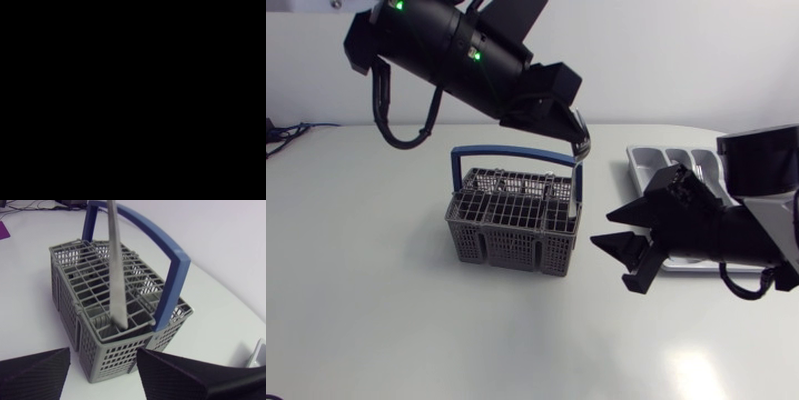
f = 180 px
**Question:** What's the depth to the spot at (223, 259)?
**Answer:** 60.3 cm

**Question:** What is the distance between the camera and the spot at (152, 217)?
**Answer:** 75.4 cm

**Question:** Which of the blue handle at (172, 254) or the spot at (84, 345) is the shorter distance from the camera?
**Answer:** the blue handle at (172, 254)

**Question:** Check which of the spot at (151, 294) and the spot at (41, 359) is farther from the camera.
**Answer:** the spot at (151, 294)

**Question:** The spot at (151, 375) is less than 20 cm from camera, true?
**Answer:** yep

**Question:** Estimate, in the real 3D scene, the distance from the spot at (27, 213) to the blue handle at (172, 254).
**Answer:** 92.8 cm

**Question:** How far from the camera would you say the spot at (27, 213) is?
**Answer:** 74.6 cm

